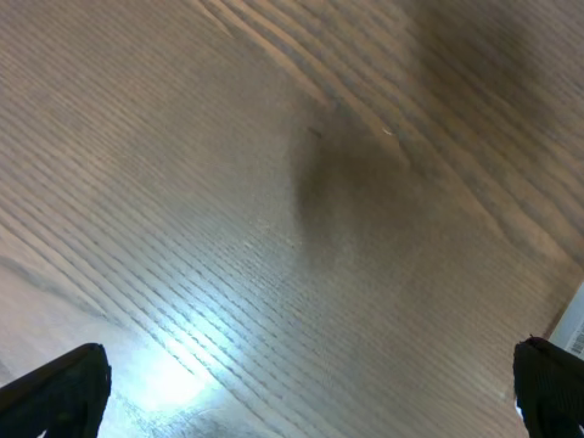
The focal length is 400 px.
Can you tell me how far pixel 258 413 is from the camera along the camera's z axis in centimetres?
24.4

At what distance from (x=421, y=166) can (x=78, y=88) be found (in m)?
0.215

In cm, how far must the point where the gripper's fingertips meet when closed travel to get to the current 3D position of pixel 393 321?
16.0

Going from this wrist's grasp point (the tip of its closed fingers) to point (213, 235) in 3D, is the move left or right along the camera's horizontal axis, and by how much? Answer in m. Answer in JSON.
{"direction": "left", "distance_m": 0.054}

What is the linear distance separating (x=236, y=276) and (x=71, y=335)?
10.5 cm

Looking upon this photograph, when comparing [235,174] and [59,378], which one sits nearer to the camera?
[59,378]

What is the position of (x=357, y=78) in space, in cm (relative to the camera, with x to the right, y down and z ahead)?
(4.1, -8.7, 24.3)

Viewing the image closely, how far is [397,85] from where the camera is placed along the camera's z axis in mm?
242

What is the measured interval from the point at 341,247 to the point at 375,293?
0.036 meters

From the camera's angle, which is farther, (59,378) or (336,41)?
(336,41)

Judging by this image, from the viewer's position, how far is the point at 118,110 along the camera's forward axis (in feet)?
0.815

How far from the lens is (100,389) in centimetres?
9.5

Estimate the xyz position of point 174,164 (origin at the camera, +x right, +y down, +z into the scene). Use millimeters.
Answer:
(-71, -33, 247)

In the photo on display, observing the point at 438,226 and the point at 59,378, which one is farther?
the point at 438,226

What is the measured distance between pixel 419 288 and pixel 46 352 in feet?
0.753

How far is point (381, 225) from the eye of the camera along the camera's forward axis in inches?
9.53

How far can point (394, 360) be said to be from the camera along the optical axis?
9.49 inches

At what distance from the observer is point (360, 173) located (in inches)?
9.56

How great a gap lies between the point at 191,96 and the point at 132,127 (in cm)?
4.1

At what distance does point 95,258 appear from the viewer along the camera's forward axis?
9.77 inches

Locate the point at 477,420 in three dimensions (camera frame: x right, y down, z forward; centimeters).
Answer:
(11.7, 12.7, 23.9)

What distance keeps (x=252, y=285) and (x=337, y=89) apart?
0.432 feet

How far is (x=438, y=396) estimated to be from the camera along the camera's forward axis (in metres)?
0.240

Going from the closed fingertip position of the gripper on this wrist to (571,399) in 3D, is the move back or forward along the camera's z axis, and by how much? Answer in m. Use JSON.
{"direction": "back", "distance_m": 0.024}

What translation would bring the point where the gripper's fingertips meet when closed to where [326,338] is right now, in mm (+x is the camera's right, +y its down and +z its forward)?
(15, 40, 148)
